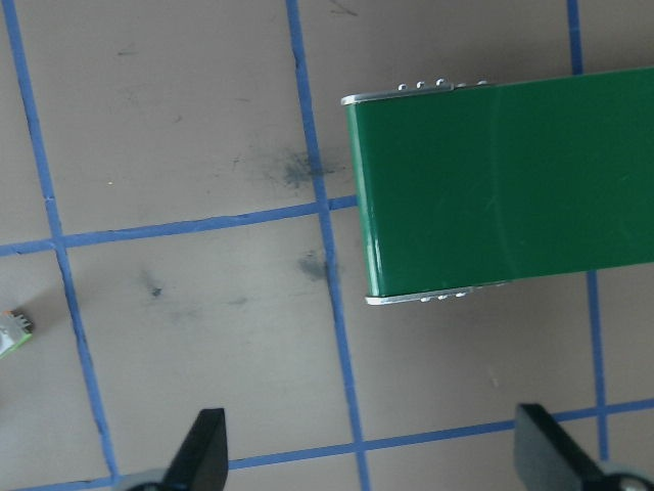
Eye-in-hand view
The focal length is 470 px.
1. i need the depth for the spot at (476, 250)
36.3 cm
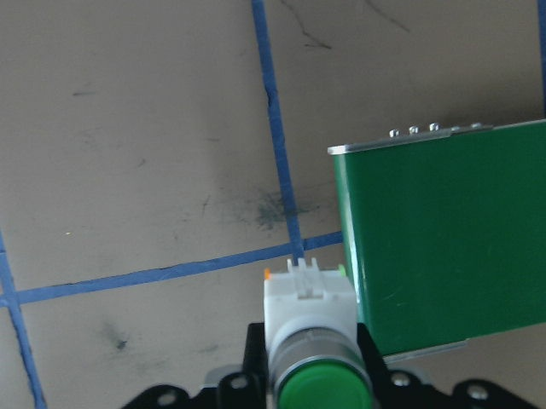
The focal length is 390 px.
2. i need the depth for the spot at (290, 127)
32.9 cm
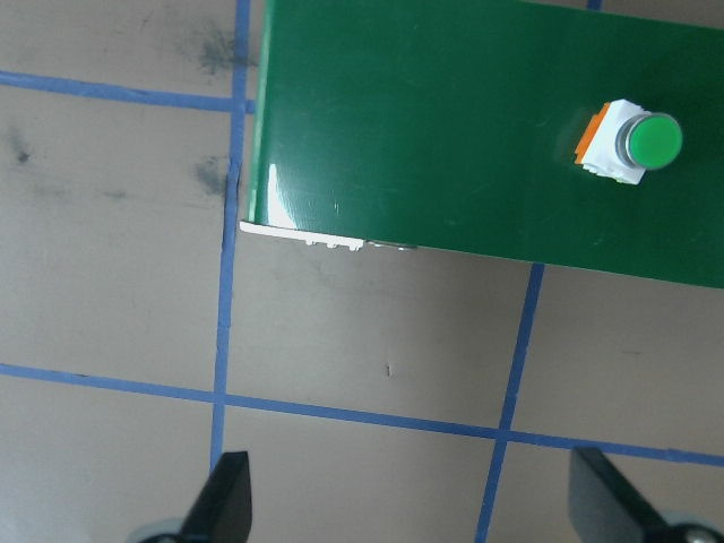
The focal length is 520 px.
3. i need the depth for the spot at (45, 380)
44.4 cm
